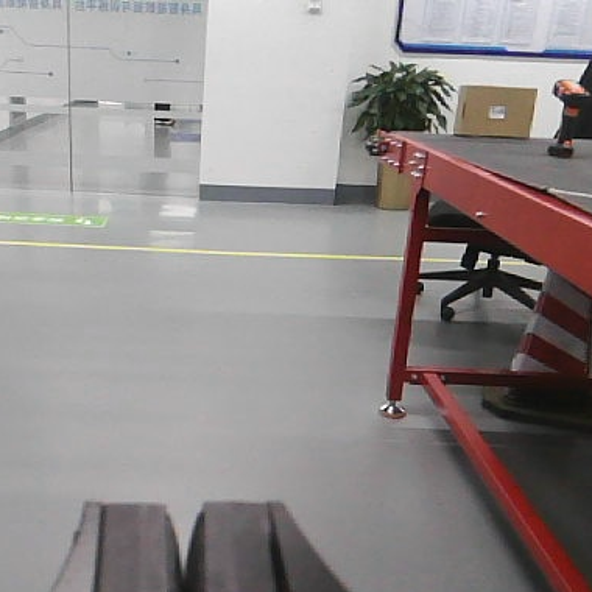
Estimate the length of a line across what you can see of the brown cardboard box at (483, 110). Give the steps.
True size ≈ 23.5 cm
Endpoints: (456, 109), (532, 113)
Size in the image = sqrt((532 - 456)^2 + (113 - 109)^2) = 76 px
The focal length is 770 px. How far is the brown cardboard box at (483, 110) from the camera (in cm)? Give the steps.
Distance from the camera = focal length * true size / size in the image = 770 * 23.5 / 76 = 238.1 cm
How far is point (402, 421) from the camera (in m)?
2.281
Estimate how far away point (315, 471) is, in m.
1.987
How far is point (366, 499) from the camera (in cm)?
187.1
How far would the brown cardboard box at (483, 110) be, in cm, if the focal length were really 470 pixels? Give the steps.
Distance from the camera = focal length * true size / size in the image = 470 * 23.5 / 76 = 145.3 cm
